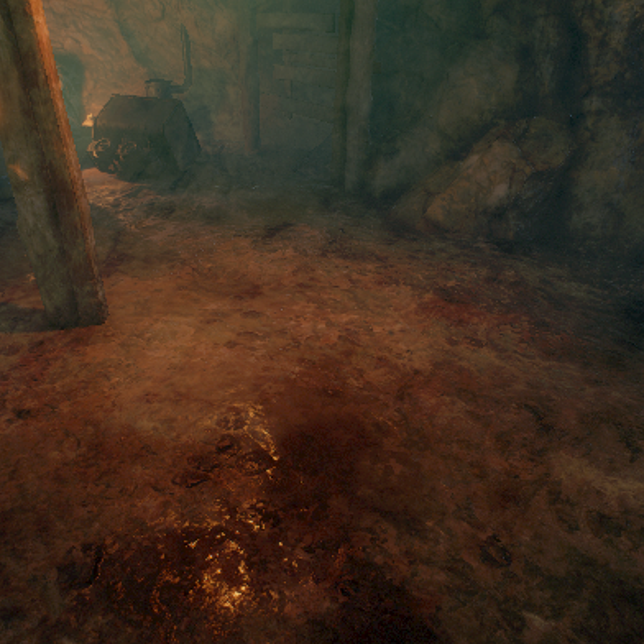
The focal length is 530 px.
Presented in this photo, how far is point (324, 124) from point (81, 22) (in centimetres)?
570

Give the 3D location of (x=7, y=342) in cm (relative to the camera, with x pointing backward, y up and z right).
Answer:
(-465, -20, -283)

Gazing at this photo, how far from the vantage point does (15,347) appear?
4594mm

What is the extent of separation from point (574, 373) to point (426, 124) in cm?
580

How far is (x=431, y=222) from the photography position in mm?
7728

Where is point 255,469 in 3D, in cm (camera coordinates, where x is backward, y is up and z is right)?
(-328, -96, -43)

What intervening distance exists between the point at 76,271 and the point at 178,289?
3.89ft

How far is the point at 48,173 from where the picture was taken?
433cm

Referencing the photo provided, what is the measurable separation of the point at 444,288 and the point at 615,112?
13.0ft

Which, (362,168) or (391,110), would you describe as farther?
(391,110)

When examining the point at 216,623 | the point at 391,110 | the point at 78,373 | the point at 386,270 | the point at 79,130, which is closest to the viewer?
the point at 216,623

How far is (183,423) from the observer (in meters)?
3.60

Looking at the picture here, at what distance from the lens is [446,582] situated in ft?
8.63

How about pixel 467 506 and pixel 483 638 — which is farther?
pixel 467 506

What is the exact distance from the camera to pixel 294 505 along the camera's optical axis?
9.98 feet

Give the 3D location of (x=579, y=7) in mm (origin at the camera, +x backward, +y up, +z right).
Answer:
(-7613, 4098, 3391)

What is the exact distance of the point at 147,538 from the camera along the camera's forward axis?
2746 millimetres

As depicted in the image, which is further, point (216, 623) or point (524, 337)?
point (524, 337)

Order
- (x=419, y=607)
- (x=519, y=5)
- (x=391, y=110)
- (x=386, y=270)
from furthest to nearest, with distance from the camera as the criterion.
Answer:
(x=391, y=110) → (x=519, y=5) → (x=386, y=270) → (x=419, y=607)

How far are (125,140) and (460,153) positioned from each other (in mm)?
5736

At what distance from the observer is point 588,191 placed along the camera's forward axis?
7.49m

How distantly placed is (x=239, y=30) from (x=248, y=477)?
33.1ft

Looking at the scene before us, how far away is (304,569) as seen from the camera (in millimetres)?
2620
